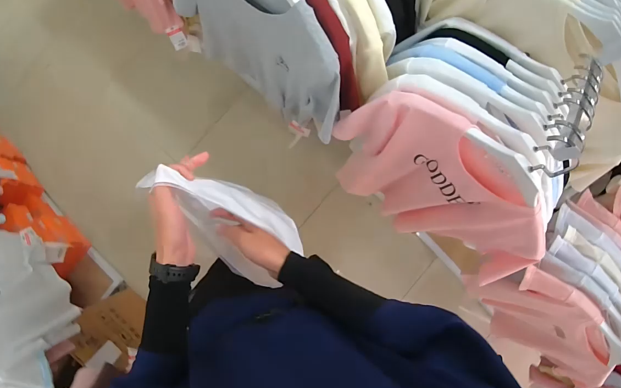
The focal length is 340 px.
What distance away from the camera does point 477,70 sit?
0.464m

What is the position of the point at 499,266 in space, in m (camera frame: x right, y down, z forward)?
(0.428, 0.150, 0.656)

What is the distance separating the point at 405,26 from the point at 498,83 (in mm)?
206

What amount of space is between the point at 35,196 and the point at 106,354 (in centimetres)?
94.1

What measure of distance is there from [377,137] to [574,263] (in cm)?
53.6

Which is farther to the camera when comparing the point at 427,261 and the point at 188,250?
the point at 427,261

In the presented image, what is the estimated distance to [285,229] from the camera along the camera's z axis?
20.94 inches

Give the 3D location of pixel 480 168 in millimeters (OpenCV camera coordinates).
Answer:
(285, -46, 511)

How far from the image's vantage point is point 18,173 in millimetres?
1161

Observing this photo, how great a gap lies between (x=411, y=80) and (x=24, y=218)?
4.349ft

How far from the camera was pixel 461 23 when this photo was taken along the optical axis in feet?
1.635

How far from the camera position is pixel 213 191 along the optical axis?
1.393ft

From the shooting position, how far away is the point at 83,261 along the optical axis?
1.270 m

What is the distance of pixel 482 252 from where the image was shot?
0.714 metres

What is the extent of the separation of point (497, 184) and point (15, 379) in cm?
99.8

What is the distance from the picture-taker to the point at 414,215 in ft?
2.850

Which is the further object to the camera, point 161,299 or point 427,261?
point 427,261

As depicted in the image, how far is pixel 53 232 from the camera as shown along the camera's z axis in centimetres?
107.6

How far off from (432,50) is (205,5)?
478 mm

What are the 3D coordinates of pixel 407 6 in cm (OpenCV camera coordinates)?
(18.9, -34.1, 53.0)
